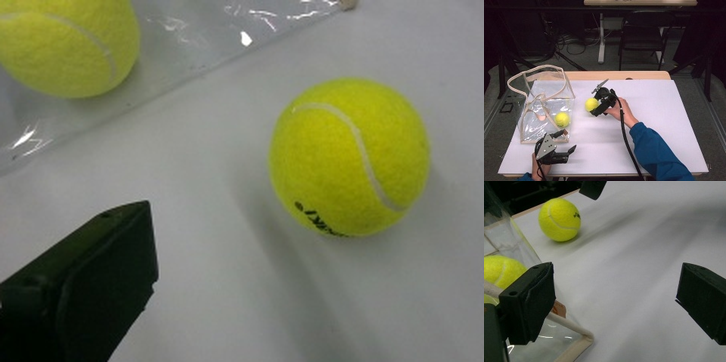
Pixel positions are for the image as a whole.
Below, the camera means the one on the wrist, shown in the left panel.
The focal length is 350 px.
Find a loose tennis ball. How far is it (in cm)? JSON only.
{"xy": [348, 157], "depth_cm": 11.9}
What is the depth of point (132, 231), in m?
0.07
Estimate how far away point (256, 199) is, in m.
0.18
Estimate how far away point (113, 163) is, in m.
0.18
